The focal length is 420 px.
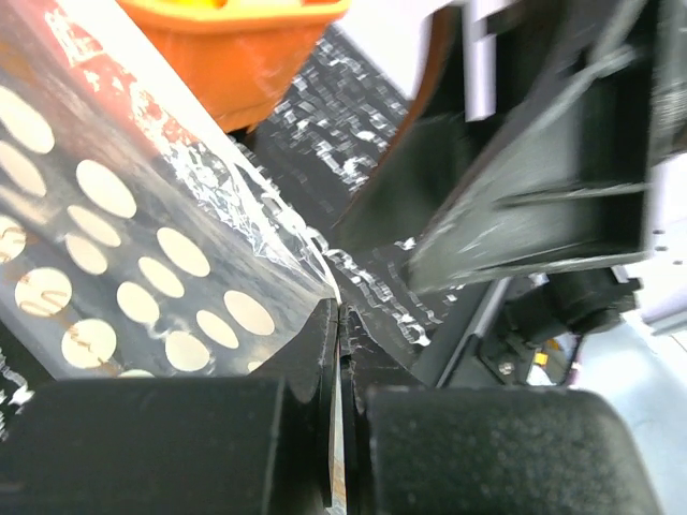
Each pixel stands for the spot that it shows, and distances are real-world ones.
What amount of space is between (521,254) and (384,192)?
7.0 centimetres

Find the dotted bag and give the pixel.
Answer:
(128, 269)

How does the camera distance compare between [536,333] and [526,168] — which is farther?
[536,333]

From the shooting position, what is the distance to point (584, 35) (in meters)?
0.12

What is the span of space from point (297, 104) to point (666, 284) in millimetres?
672

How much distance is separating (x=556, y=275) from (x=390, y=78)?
445 millimetres

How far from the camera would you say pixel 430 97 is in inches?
7.26

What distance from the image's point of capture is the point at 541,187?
0.435 feet

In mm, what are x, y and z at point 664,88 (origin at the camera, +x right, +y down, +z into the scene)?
(93, -50, 120)

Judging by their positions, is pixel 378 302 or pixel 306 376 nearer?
pixel 306 376

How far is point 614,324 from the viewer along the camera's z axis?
42.5 cm

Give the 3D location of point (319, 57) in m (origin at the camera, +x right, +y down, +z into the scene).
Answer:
(-0.039, -0.310, 0.633)

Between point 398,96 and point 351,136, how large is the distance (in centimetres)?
19.1

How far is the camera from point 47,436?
31mm

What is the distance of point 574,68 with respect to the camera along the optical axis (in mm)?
120

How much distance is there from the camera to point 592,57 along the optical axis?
11.6 centimetres

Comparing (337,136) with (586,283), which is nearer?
(586,283)

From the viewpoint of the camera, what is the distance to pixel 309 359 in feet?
0.30
